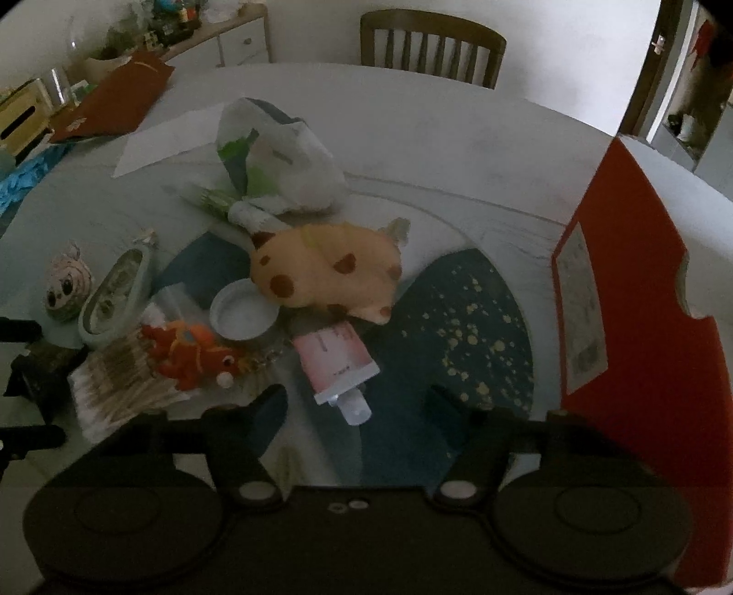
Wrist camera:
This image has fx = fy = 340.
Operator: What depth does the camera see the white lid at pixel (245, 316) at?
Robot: I'd say 17.5 centimetres.
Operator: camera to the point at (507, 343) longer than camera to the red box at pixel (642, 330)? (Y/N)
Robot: Y.
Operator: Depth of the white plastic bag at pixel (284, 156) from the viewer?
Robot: Looks like 19.4 centimetres.
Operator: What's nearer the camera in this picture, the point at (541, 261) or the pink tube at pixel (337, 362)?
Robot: The pink tube at pixel (337, 362), I think.
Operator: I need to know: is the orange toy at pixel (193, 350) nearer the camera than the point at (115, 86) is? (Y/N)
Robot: Y.
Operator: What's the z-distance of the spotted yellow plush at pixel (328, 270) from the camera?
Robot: Depth: 15.7 centimetres.
